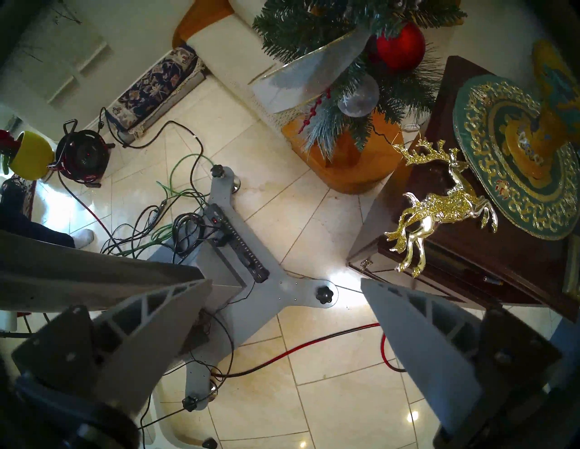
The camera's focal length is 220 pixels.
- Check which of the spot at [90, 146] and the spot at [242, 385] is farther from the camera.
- The spot at [90, 146].
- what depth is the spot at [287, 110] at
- Around 35.4 centimeters.
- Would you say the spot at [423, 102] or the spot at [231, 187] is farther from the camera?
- The spot at [231, 187].
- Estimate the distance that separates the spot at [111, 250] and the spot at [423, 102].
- Around 144.0 centimeters.
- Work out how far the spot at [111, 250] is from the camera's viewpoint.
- Around 108.3 centimeters.
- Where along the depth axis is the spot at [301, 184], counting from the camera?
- Around 100.8 centimeters.
